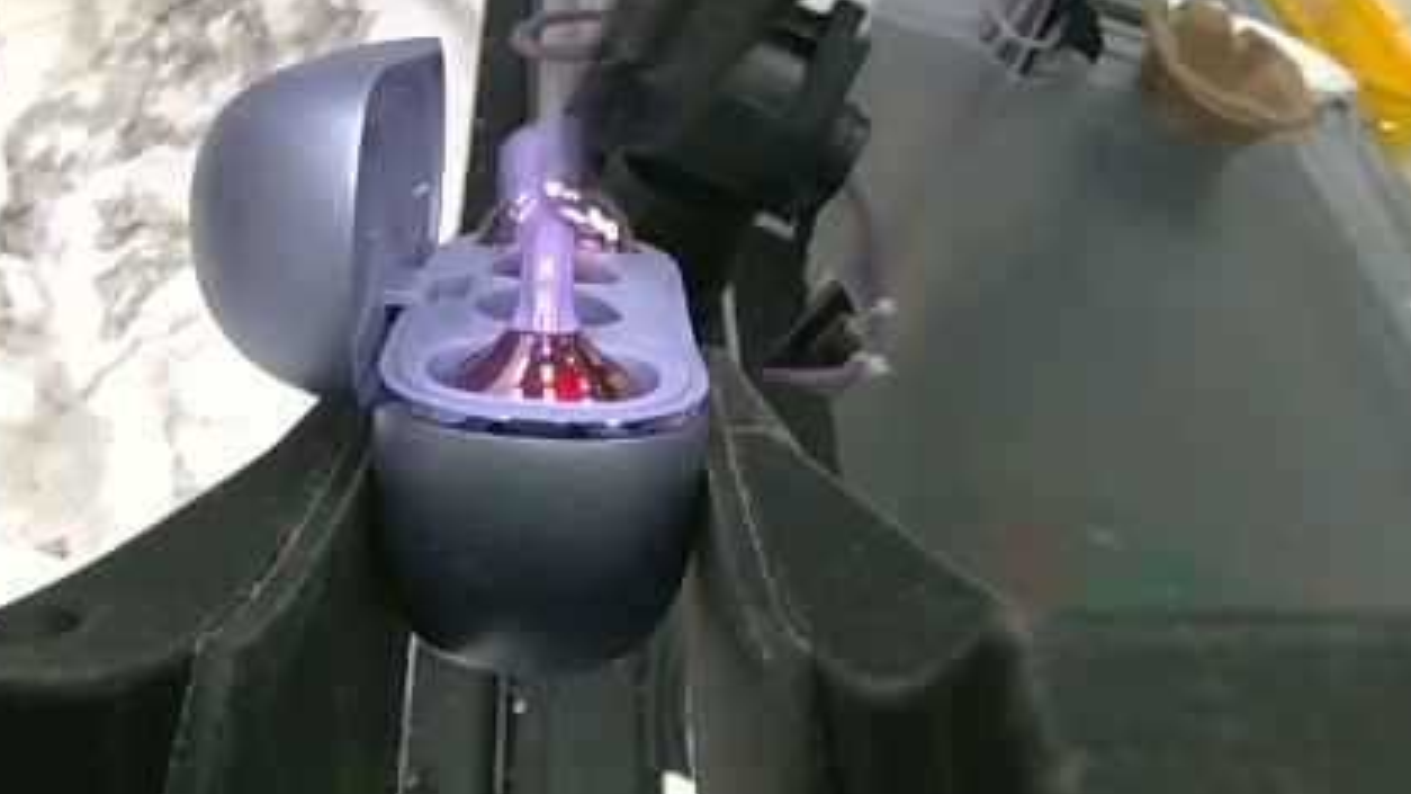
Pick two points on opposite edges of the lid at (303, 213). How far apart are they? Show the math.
Real span ≈ 2.6 cm
Edges: (190, 204), (435, 224)
Apparent span = √((435 − 190)² + (224 − 204)²) = 246 px
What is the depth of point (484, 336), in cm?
12.6
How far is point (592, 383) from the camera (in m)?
0.122
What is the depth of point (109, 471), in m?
0.408
